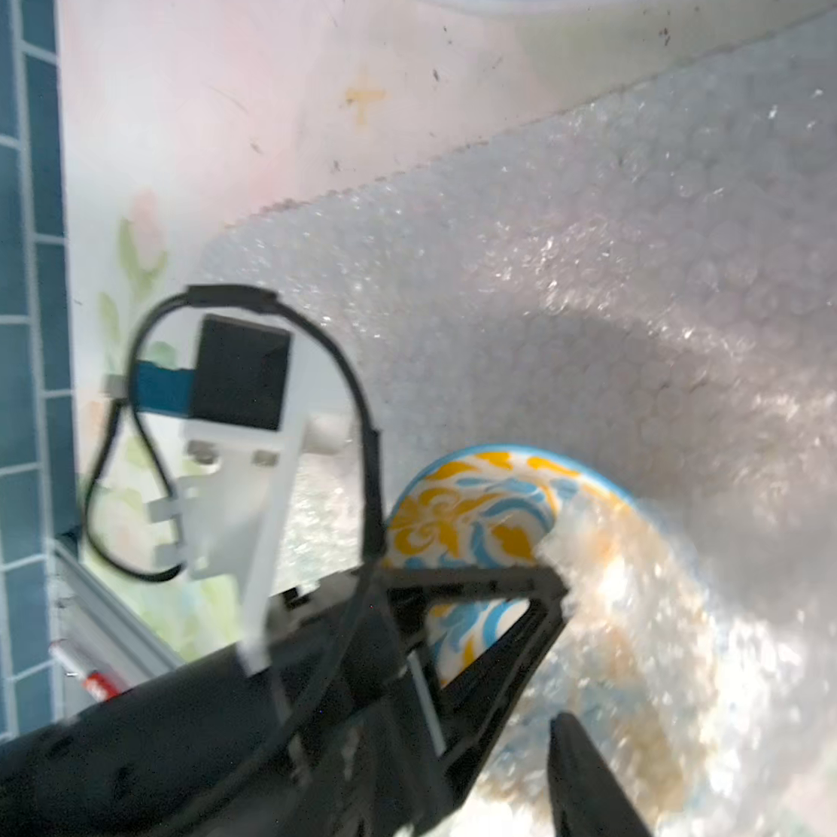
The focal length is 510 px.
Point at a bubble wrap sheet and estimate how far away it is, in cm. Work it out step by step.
Location: (765, 281)
Opposite edges: (660, 76), (818, 513)
Size in pixels = √((818 − 660)² + (513 − 76)²) = 465 px
True size ≈ 13.6 cm
Depth = focal length × true size / size in pixels = 510 × 13.6 / 465 = 14.9 cm
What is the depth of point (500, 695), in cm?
14.6
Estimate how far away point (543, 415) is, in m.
0.199
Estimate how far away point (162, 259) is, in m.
0.317
